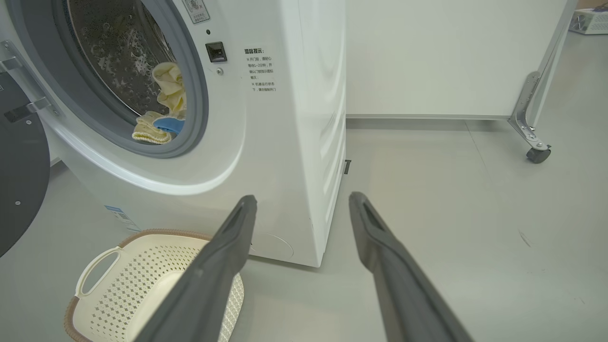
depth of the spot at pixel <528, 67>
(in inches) About 26.8 inches
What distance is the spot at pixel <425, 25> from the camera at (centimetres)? About 65.8 centimetres
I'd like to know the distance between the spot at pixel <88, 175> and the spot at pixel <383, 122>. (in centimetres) About 93.0 centimetres
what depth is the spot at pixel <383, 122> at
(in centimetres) About 94.3 centimetres
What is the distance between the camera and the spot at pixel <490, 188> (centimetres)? About 64.4 centimetres
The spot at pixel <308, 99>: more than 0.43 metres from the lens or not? No
